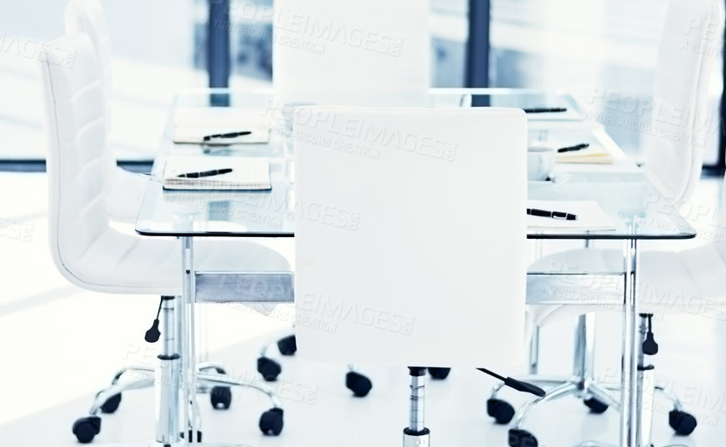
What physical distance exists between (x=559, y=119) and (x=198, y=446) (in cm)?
157

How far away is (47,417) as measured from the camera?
15.7 feet

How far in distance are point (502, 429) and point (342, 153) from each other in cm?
173

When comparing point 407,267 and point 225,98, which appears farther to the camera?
point 225,98

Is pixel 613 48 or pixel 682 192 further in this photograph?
pixel 613 48

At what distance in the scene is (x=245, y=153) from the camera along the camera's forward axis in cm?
445

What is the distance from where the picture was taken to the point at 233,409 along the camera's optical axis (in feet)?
16.1

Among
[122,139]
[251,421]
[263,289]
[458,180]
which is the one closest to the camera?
[458,180]

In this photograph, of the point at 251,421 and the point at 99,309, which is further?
the point at 99,309

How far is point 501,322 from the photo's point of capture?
11.0 ft

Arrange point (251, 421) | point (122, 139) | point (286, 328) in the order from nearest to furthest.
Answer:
point (251, 421), point (286, 328), point (122, 139)

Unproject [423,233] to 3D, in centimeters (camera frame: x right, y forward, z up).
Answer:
(12, 329, -2)

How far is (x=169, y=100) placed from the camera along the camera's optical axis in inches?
326

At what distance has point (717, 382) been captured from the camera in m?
5.18

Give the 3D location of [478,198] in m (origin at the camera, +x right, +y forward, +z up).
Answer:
(0.22, 3.26, 0.05)

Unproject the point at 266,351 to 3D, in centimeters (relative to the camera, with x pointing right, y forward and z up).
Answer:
(-31, 537, -41)

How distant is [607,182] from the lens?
4024 mm

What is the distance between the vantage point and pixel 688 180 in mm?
4983

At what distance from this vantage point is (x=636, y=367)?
151 inches

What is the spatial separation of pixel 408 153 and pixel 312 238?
0.27 m

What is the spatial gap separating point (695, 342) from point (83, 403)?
2.06 metres

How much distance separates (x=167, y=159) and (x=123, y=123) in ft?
13.6

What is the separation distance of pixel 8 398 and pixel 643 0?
14.7 ft
